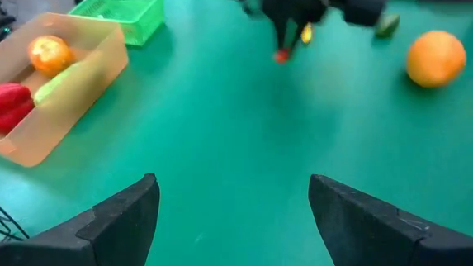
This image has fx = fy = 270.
Scanning the photo from left to right, which object comes up first: the red pepper located at (2, 102) or the orange fruit located at (437, 53)?
Answer: the red pepper
A stop to keep the red pepper located at (2, 102) from being shoved away by the gripper should go on which side of the red pepper located at (2, 102), right or left, in the camera's view?
Answer: left
Using the usual image convention with the origin at the top-left corner, which has a smaller row index: the red pepper located at (2, 102) or the orange fruit located at (437, 53)?
Answer: the orange fruit
